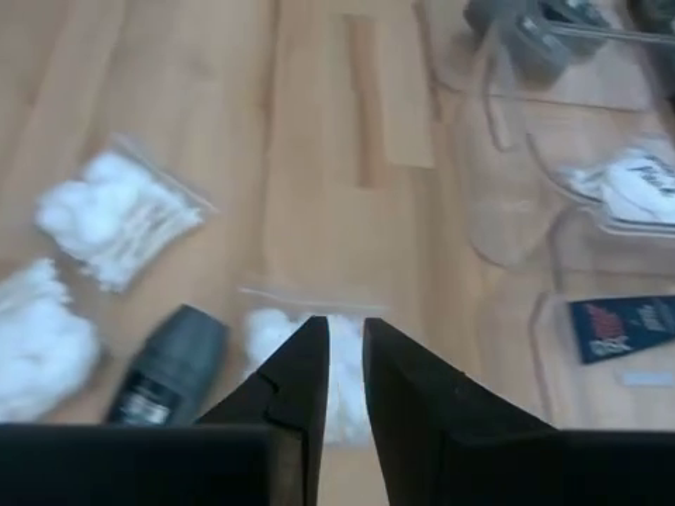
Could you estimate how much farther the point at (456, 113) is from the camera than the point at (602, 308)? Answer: 0.076 m
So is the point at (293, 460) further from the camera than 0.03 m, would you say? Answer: Yep
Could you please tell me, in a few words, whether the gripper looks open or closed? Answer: Nearly closed, with a small gap.
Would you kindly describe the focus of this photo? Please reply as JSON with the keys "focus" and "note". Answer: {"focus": "blurry", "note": "The objects on the table look soft, and small print is hard to read."}
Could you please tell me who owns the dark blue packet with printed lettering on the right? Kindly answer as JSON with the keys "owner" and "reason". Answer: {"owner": null, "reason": "I can't tell, as the photo doesn't show who owns the packet."}
